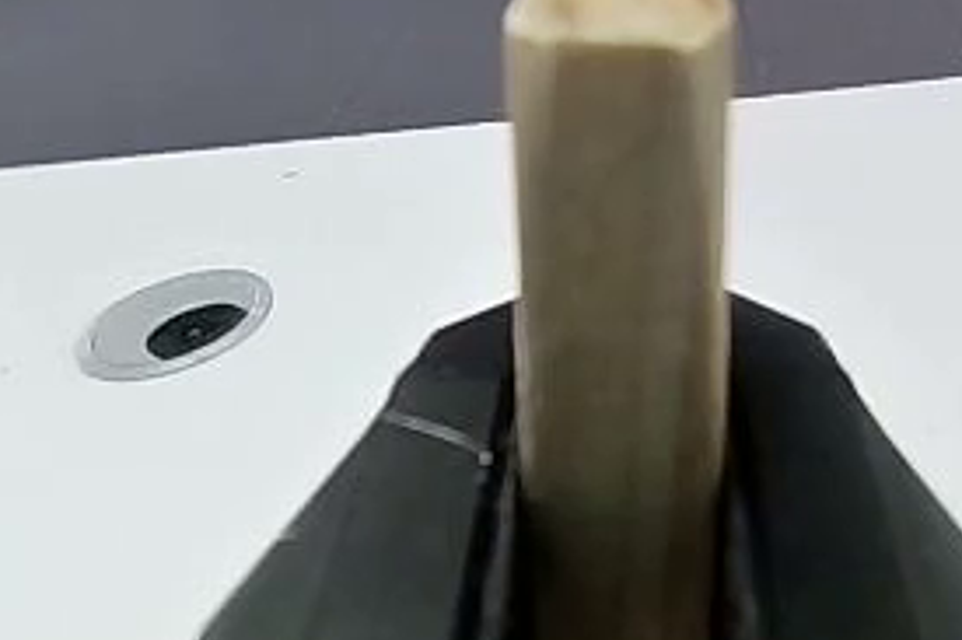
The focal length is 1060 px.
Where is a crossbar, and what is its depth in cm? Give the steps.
Position in the image: (613, 155)
Endpoints: (519, 475), (722, 475)
Apparent span = 722 - 519 = 203 px
Actual span: about 1.3 cm
Distance = focal length * actual span / apparent span = 1060 * 1.3 / 203 = 6.8 cm
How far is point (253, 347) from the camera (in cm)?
31.9
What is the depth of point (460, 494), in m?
0.066
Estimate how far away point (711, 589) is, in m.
0.071
